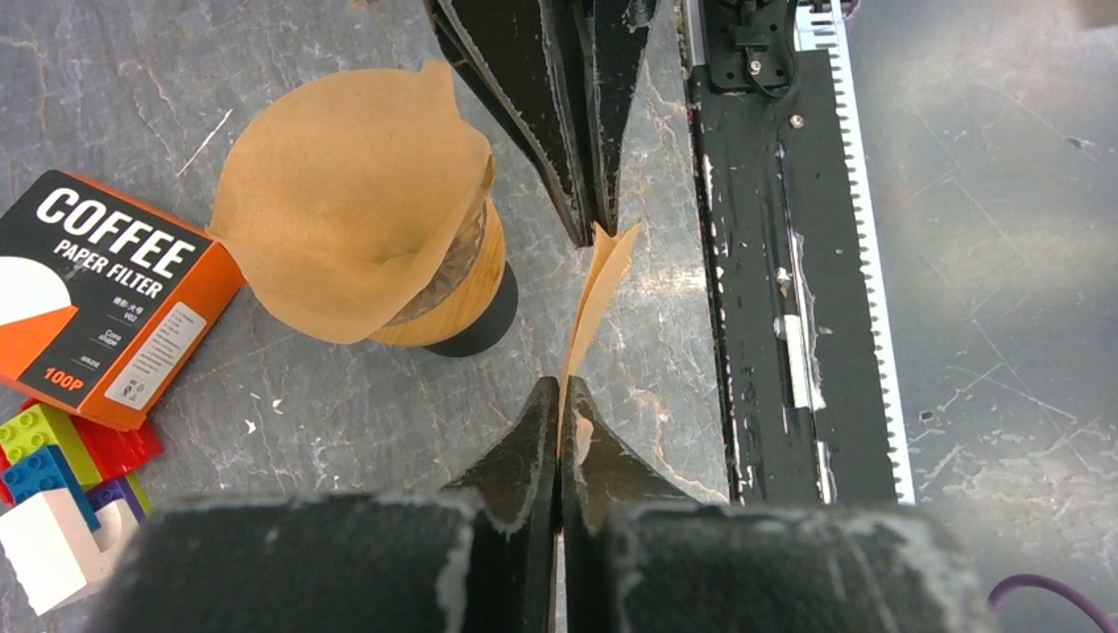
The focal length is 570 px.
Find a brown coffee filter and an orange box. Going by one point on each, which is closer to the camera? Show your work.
Brown coffee filter: at (355, 183), depth ≈ 25.6 cm
Orange box: at (121, 282), depth ≈ 37.1 cm
Comparison: 25.6 < 37.1
Answer: brown coffee filter
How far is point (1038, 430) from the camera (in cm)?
41.9
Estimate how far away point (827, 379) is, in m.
0.425
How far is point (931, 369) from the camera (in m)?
0.426
